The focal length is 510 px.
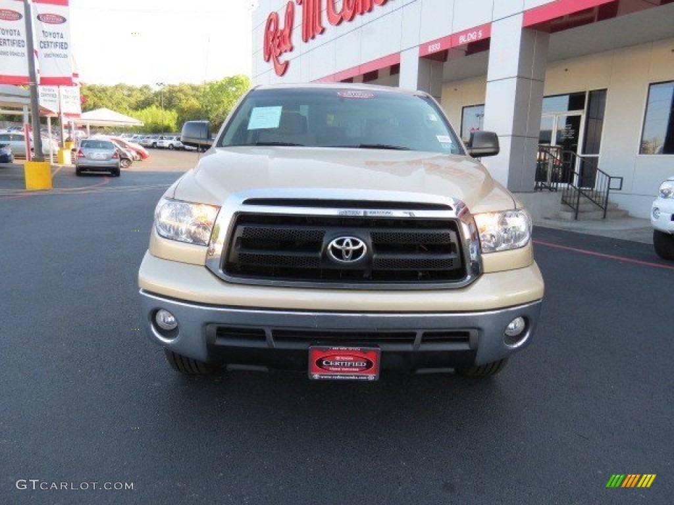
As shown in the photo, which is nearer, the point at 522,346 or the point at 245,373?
the point at 522,346

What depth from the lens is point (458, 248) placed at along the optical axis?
91.7 inches

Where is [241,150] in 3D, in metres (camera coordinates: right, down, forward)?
(-0.60, -0.64, 3.18)

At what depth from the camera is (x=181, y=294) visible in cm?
226

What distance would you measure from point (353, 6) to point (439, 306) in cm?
1660

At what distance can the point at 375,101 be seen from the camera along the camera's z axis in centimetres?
387

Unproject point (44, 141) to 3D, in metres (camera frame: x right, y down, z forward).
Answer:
(-16.47, -6.25, 28.56)

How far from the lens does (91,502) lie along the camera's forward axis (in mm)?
2078

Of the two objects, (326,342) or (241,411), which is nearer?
(326,342)

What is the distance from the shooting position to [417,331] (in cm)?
223

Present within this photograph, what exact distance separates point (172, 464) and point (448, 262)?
158 centimetres

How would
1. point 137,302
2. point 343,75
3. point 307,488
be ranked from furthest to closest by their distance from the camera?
point 343,75
point 137,302
point 307,488

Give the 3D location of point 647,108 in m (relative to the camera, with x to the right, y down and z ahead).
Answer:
(7.64, -3.54, 12.49)

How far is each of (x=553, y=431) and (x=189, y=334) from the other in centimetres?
194

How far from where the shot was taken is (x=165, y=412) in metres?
2.75

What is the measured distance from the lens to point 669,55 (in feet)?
38.6

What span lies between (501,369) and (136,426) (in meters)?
2.06

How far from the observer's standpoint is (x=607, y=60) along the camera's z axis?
13.3 meters

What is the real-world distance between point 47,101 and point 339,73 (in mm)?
16400

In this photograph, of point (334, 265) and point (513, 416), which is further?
point (513, 416)

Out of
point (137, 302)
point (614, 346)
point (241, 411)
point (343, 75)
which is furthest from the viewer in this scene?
point (343, 75)

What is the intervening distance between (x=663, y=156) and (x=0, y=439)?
1382 cm

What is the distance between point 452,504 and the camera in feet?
6.96
